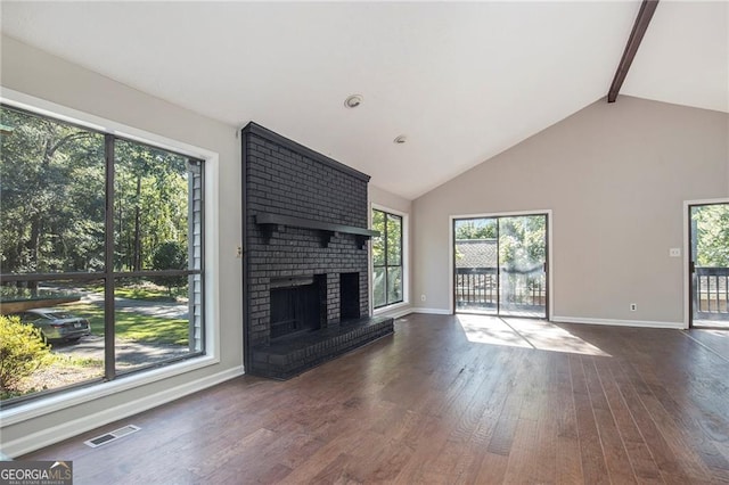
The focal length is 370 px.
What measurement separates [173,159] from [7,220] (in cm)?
127

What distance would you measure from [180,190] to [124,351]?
1400 mm

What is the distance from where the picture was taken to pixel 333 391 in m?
3.24

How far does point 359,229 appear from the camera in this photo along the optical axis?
17.3 feet

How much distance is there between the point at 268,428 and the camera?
8.27 feet

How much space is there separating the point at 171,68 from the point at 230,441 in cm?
266

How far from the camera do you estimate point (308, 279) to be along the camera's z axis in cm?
472

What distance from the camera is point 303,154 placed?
14.6 feet

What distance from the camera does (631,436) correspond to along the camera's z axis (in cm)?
240

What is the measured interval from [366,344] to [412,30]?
12.0 ft

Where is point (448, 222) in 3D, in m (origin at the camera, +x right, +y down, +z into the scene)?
(1.70, -0.40, 7.52)

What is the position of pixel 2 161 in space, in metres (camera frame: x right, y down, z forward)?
(-2.16, -0.49, 2.22)

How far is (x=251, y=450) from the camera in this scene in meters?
2.24

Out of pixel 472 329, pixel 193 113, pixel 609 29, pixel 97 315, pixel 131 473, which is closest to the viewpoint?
pixel 131 473

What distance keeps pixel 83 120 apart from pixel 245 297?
195 centimetres

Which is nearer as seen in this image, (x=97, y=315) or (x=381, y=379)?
(x=97, y=315)

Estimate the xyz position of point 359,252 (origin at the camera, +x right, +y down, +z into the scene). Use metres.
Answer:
(-0.08, 0.15, 5.80)

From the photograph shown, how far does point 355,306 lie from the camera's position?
225 inches

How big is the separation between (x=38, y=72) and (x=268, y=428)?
2.71 metres

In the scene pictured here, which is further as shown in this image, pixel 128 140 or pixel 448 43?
pixel 448 43

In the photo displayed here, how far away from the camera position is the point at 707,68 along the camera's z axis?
15.6 feet

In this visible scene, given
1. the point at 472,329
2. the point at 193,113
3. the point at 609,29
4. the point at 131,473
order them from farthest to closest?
the point at 472,329
the point at 609,29
the point at 193,113
the point at 131,473

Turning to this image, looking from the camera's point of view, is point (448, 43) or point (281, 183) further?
point (281, 183)
